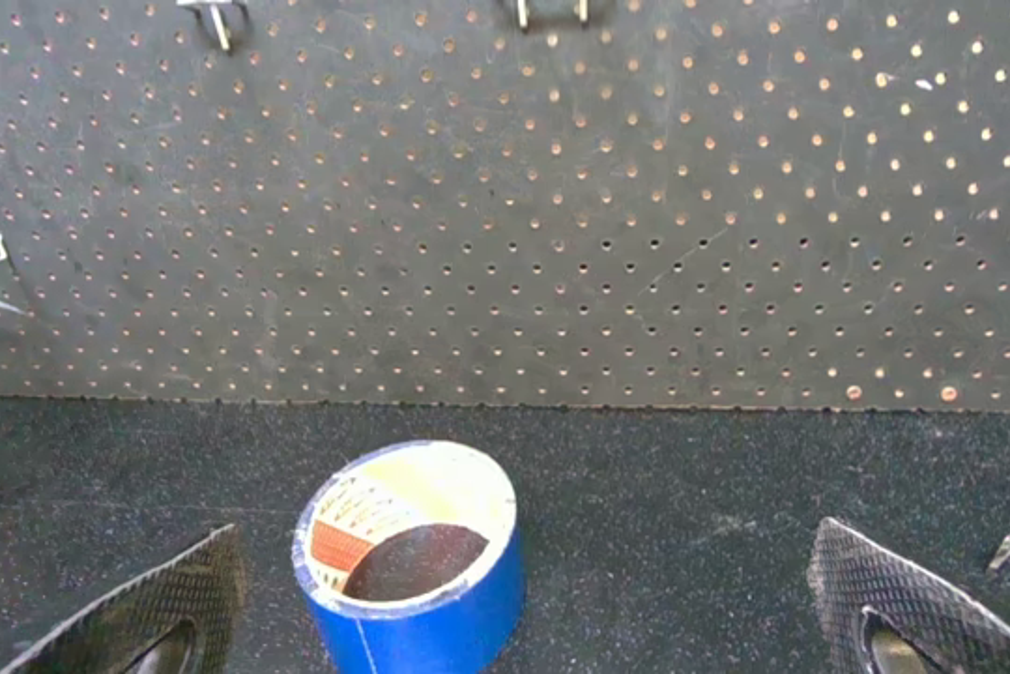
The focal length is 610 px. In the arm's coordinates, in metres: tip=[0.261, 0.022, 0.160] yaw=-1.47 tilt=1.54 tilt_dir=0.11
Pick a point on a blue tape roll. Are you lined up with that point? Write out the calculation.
Blue tape roll: pixel (408, 551)
Spot straight below the gripper: below the picture
Error right in the picture ≈ -0.069 m
Error up in the picture ≈ 0.132 m
Picture right, in the arm's axes = (cos(yaw), sin(yaw)) = (cos(-1.47), sin(-1.47)) = (0.101, -0.995)
Picture up, in the arm's axes = (-sin(yaw), cos(yaw)) = (0.995, 0.101)
Move = error right * picture right + error up * picture up = -0.069 * (0.101, -0.995) + 0.132 * (0.995, 0.101) = (0.124, 0.082) m
Target = tip + move = (0.261, 0.022) + (0.124, 0.082) = (0.385, 0.104) m
Length of the move = sqrt(0.124^2 + 0.082^2) = 0.149 m
Lined up (within 0.02 m)? 0.149 >= 0.02, so no
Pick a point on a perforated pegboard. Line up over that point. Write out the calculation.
Perforated pegboard: pixel (683, 223)
Spot straight below the gripper: below the picture
Error right in the picture ≈ 0.075 m
Error up in the picture ≈ 0.245 m
Picture right, in the arm's axes = (cos(yaw), sin(yaw)) = (cos(-1.47), sin(-1.47)) = (0.101, -0.995)
Picture up, in the arm's axes = (-sin(yaw), cos(yaw)) = (0.995, 0.101)
Move = error right * picture right + error up * picture up = 0.075 * (0.101, -0.995) + 0.245 * (0.995, 0.101) = (0.251, -0.050) m
Target = tip + move = (0.261, 0.022) + (0.251, -0.050) = (0.512, -0.028) m
Length of the move = sqrt(0.251^2 + (-0.050)^2) = 0.256 m
Lined up already (within 0.02 m)? 0.256 >= 0.02, so no
